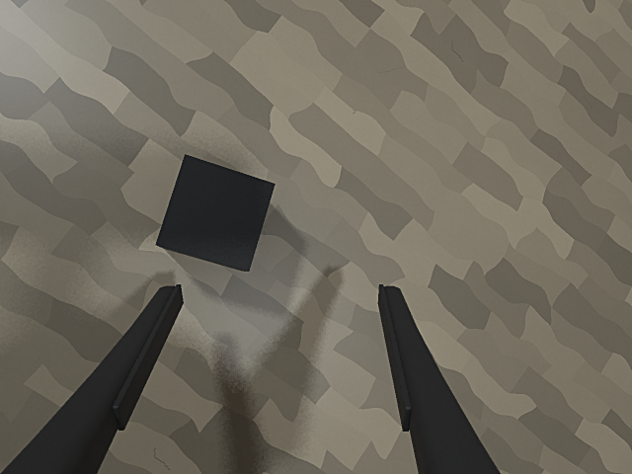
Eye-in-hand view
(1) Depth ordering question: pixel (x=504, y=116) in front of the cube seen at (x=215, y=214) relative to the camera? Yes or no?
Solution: no
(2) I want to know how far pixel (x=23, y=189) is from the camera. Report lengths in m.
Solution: 0.135 metres
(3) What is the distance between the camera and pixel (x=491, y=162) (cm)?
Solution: 16.9 centimetres
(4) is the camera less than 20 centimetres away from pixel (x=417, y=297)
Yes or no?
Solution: yes
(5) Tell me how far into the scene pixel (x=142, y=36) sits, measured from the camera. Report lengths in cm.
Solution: 14.5 centimetres
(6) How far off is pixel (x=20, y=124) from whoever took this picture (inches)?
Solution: 5.3 inches
